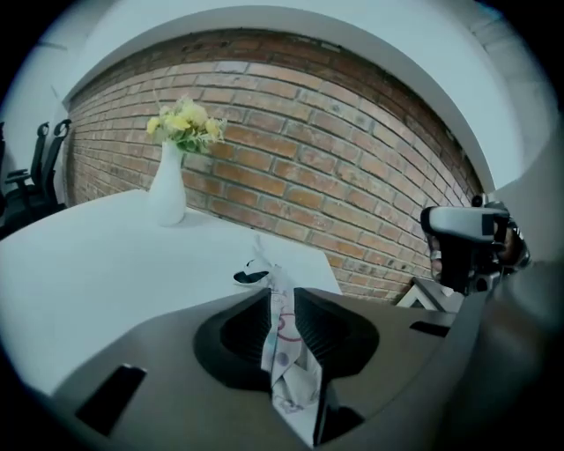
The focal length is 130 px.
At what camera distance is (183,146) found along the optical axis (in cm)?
22.0

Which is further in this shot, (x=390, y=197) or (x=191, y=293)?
(x=390, y=197)

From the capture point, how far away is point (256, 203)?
405 mm

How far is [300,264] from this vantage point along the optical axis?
13.47 inches

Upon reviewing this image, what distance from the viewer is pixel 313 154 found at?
13.97 inches

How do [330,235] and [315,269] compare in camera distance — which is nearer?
[315,269]

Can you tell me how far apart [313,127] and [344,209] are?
26.6 centimetres

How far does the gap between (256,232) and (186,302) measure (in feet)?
0.938

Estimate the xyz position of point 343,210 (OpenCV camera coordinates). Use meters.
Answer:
(0.193, -0.043, 0.407)

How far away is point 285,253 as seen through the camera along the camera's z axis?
14.47 inches

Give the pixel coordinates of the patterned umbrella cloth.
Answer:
[284,353]

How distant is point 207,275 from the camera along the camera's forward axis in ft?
0.694

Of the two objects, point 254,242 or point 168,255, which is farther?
point 254,242

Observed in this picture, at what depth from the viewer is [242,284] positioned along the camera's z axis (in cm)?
22.4

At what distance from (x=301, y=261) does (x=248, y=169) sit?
1.010 ft

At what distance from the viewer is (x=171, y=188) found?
257 millimetres

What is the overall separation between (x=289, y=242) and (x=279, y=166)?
0.781 feet

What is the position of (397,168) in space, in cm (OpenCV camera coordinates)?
(38.7, -18.9, 35.2)
